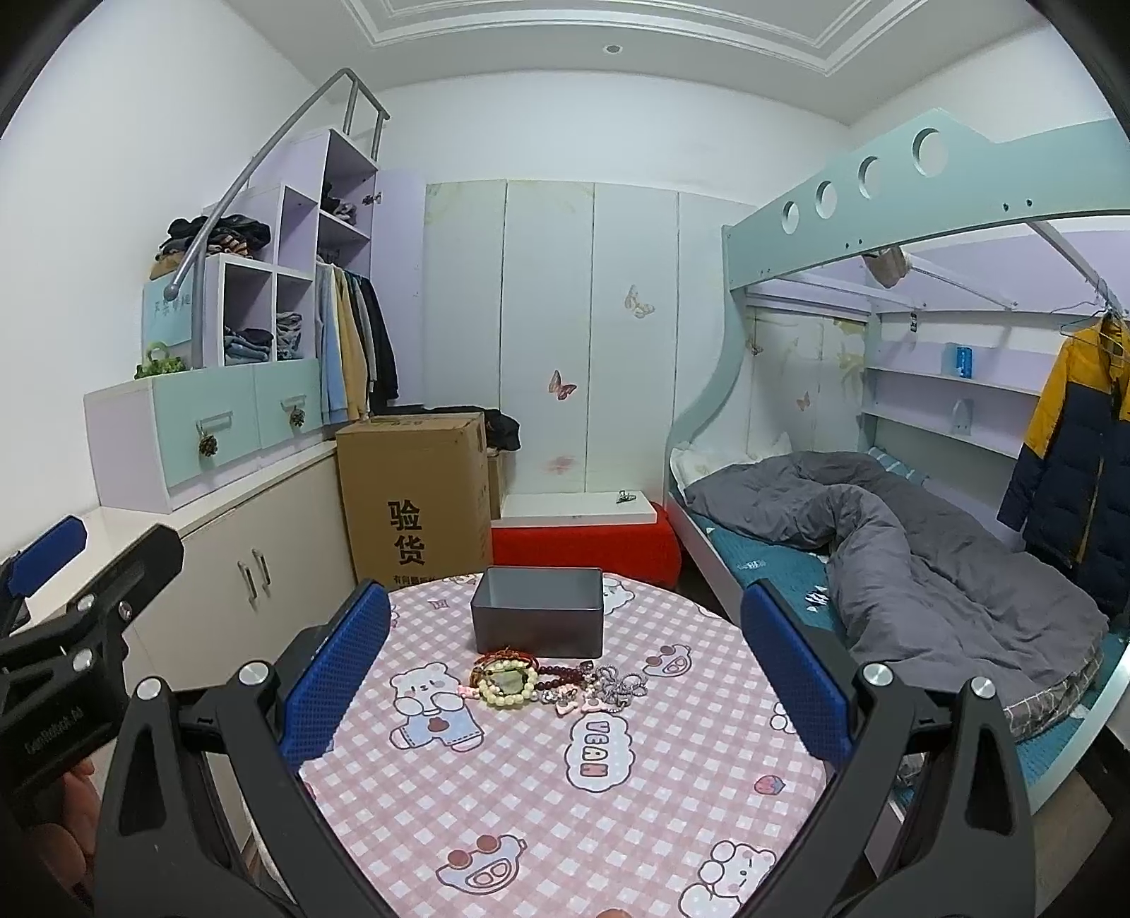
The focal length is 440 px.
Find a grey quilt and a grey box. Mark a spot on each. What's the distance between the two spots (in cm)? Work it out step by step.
Grey quilt: at (904, 556), depth ≈ 80.0 cm
Grey box: at (535, 610), depth ≈ 43.8 cm
Gap across the image ≈ 85.8 cm
Depth gap = 80.0 - 43.8 = 36.2 cm
Straight-line distance = √(gap across the image² + depth gap²) = √(85.8² + 36.2²) = 93.1 cm
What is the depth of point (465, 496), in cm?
129.3
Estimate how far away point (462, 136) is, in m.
1.63
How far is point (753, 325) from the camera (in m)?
1.87
